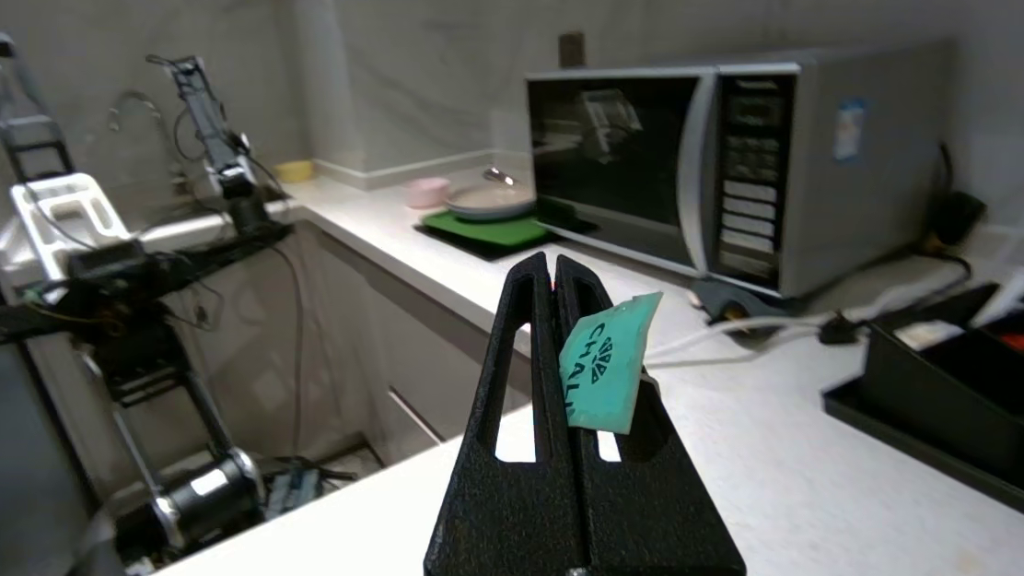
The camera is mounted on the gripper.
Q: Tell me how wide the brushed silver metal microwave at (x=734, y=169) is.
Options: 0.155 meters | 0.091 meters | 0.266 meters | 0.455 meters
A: 0.266 meters
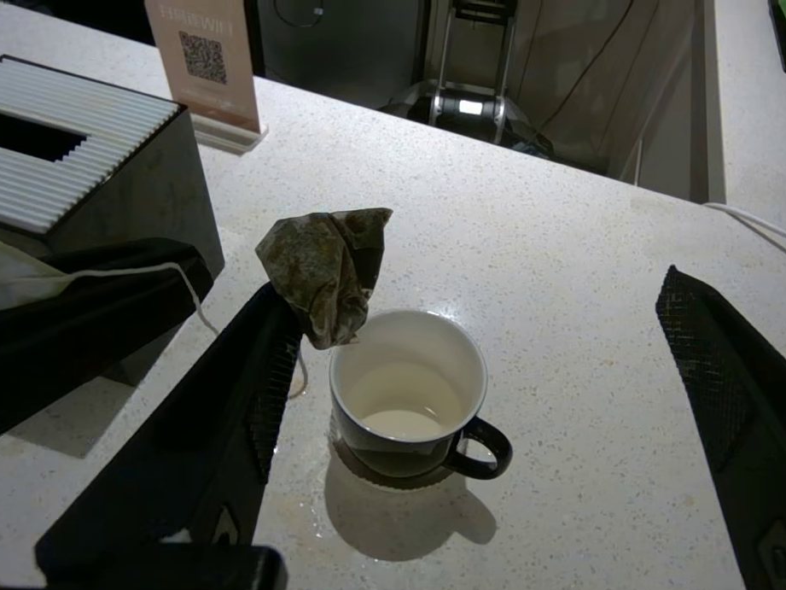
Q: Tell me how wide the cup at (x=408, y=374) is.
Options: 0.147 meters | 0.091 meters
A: 0.091 meters
